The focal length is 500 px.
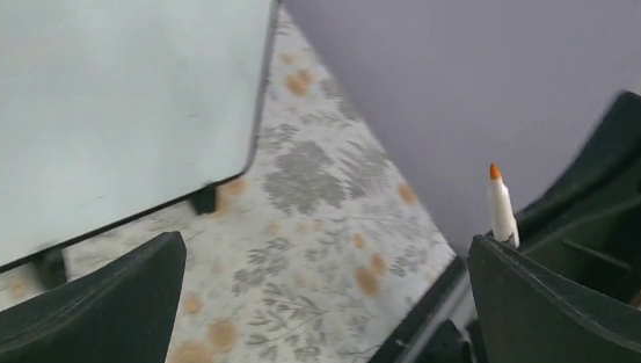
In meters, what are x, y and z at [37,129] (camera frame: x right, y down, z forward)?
(-0.174, -0.032, 0.310)

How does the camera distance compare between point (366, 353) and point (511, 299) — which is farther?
point (366, 353)

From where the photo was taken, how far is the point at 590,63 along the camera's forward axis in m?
0.683

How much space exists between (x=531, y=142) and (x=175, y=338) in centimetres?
59.1

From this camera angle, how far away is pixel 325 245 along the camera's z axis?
1.937 ft

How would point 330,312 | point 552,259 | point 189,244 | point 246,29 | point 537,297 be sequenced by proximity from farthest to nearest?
point 330,312
point 189,244
point 246,29
point 552,259
point 537,297

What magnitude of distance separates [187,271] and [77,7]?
239mm

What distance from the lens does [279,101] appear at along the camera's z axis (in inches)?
27.00

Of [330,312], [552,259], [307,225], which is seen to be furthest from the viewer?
[307,225]

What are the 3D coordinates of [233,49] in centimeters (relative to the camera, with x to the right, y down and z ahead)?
(-7.4, -11.3, 42.9)

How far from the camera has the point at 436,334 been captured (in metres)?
0.636

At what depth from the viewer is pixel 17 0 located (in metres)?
0.272

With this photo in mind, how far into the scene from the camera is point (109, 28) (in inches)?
12.71

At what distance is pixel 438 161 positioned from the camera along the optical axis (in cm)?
83.8

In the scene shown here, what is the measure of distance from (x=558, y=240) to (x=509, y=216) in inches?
1.39

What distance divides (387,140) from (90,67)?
0.613 meters

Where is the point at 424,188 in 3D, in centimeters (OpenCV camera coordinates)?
(17.9, 1.2, 84.9)

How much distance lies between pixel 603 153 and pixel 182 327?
13.34 inches

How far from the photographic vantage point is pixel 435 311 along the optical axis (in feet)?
2.190

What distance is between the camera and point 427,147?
2.765 ft

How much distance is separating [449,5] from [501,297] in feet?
2.388

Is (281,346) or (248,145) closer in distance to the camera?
(281,346)
